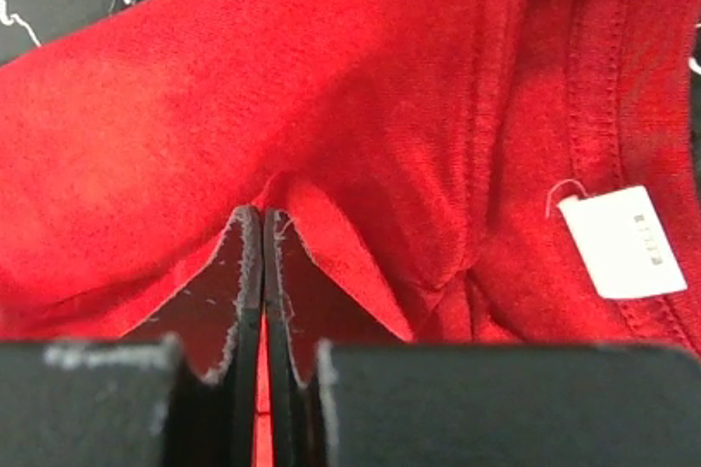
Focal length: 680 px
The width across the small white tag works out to 1.9 cm.
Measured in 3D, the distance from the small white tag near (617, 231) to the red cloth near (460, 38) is 5.7 cm.
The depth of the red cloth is 15.4 cm.
